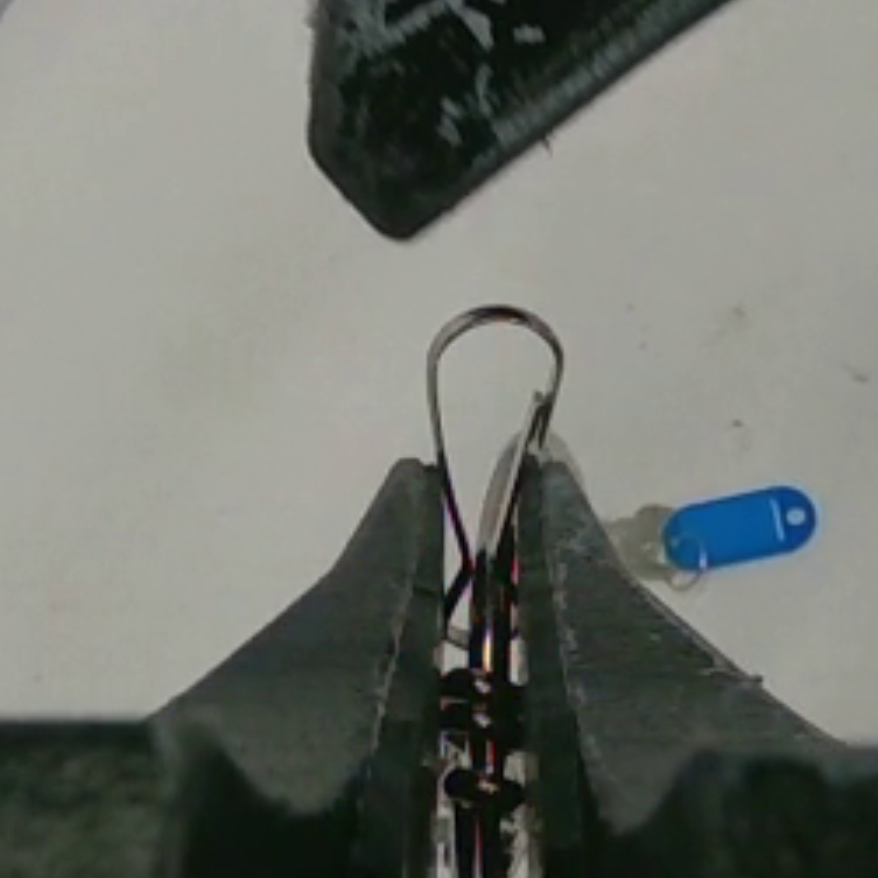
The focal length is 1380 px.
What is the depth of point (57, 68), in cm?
69.1
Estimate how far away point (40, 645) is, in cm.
51.6
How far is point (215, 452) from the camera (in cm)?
53.0
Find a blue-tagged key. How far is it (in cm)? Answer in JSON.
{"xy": [725, 533], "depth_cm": 43.1}
